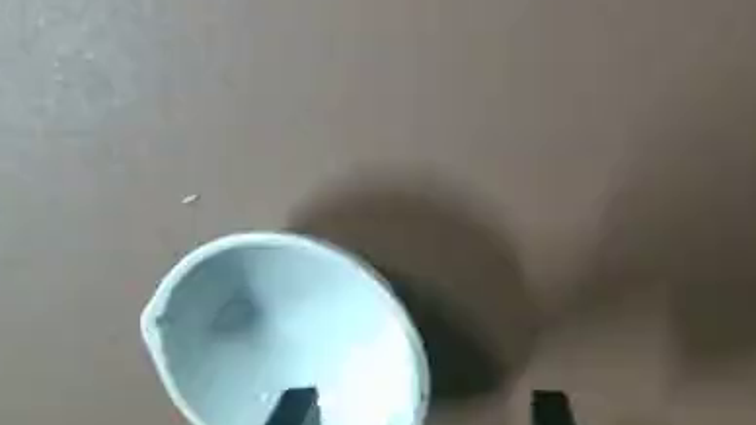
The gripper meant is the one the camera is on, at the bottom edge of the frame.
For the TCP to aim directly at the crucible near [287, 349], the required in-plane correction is 4 cm left and 0 cm up.
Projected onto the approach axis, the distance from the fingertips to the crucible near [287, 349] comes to 3 cm.
